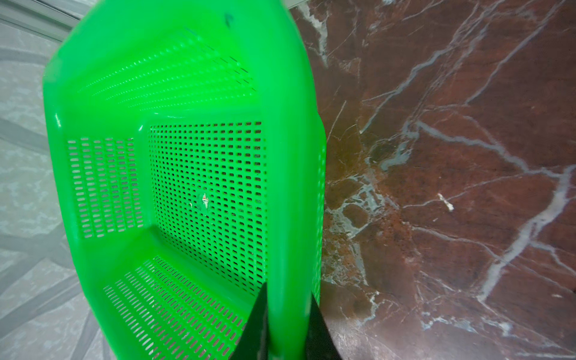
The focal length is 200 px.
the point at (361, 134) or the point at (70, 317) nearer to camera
point at (361, 134)
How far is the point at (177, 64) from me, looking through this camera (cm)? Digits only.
13.1
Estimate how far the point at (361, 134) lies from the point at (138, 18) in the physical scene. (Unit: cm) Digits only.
14.9
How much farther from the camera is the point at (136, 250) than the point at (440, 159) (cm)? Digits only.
13.9
